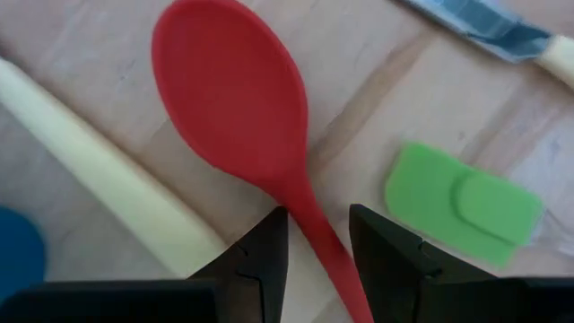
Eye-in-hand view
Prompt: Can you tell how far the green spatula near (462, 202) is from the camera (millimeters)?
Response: 111 millimeters

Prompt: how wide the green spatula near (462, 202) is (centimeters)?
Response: 3.1 centimeters

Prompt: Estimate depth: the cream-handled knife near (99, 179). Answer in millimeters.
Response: 93 millimeters

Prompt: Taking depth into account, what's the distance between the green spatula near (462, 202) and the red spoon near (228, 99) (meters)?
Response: 0.095 meters

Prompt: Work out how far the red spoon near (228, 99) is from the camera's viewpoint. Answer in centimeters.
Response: 9.8 centimeters

